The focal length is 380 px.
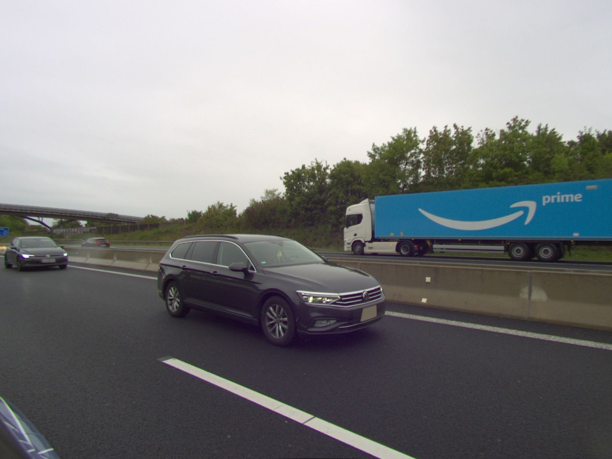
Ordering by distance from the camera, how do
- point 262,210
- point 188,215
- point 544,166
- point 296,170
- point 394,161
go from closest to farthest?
point 544,166, point 394,161, point 296,170, point 262,210, point 188,215

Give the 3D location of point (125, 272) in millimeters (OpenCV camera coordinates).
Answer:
(-7487, 1738, 16112)

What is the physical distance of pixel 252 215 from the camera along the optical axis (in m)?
49.9

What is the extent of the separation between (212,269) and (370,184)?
31447 mm

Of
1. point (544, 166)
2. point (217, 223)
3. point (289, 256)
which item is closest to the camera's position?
point (289, 256)

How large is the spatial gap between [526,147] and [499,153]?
1.98 metres

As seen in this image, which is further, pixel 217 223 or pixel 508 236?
pixel 217 223

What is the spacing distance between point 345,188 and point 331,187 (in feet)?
20.3

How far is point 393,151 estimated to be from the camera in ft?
116

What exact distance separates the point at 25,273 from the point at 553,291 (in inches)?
755

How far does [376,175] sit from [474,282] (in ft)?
93.1

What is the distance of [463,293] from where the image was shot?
23.0 ft

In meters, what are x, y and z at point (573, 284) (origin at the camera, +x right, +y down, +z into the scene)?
(4.22, 0.84, 5.90)

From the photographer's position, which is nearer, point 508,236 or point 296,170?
point 508,236

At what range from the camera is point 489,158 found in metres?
33.1

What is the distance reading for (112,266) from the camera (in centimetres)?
1792

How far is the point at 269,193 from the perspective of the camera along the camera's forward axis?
177ft

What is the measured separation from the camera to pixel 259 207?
50382 millimetres

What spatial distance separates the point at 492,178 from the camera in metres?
32.5

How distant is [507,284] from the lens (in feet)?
21.5

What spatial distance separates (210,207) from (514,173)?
4597cm

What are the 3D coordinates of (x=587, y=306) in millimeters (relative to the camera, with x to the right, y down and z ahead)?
(4329, 1145, 5737)

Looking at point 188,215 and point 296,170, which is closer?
point 296,170
